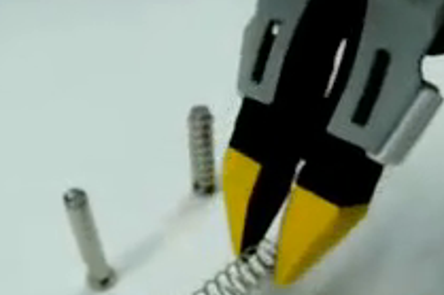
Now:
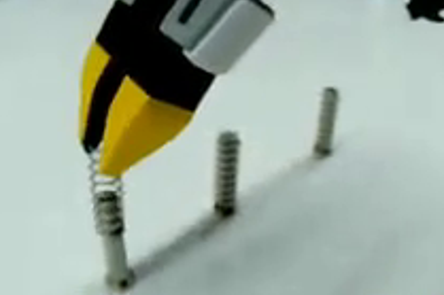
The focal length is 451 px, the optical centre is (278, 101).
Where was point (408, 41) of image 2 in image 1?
out of view
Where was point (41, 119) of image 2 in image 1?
[12, 111]
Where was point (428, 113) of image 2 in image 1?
hidden
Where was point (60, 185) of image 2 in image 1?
[35, 180]
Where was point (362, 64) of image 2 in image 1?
hidden
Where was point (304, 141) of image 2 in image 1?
hidden
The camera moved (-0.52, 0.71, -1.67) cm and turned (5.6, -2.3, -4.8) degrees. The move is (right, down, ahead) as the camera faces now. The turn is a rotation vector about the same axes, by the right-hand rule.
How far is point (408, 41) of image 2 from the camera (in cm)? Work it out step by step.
In image 1: out of view, so can't triangulate
Depth by eye ≈ 81.3 cm
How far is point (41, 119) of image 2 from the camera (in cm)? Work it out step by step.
In image 1: (12, 111)
Lens distortion: too large to triangulate
Depth by eye ≈ 38.5 cm
